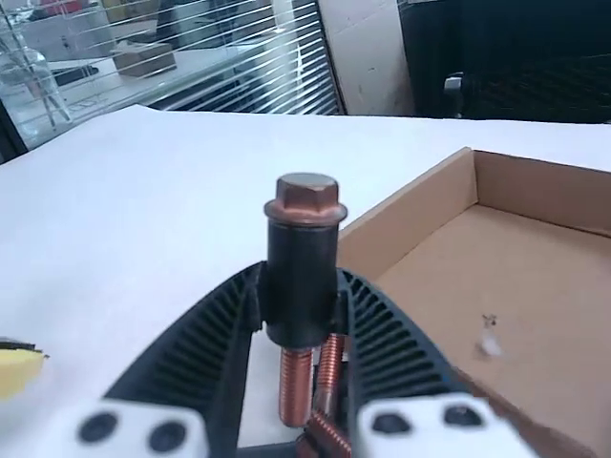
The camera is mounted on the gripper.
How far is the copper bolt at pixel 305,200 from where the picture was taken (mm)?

107 millimetres

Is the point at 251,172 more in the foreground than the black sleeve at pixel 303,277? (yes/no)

no

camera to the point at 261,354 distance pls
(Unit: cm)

23 centimetres

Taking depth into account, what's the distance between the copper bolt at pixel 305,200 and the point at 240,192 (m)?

0.30 metres

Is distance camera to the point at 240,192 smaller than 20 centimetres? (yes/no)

no

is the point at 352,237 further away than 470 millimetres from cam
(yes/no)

no

